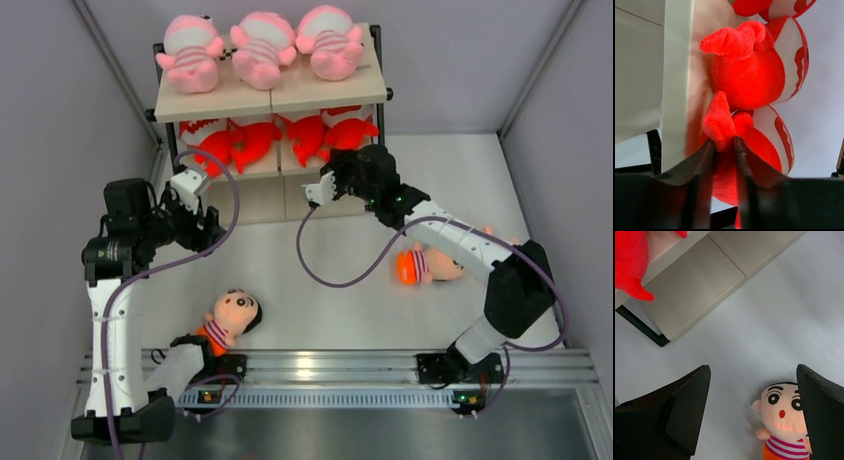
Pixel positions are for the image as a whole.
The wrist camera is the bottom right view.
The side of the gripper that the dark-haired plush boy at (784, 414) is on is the right.
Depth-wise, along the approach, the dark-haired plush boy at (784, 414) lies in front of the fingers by 0.037 m.
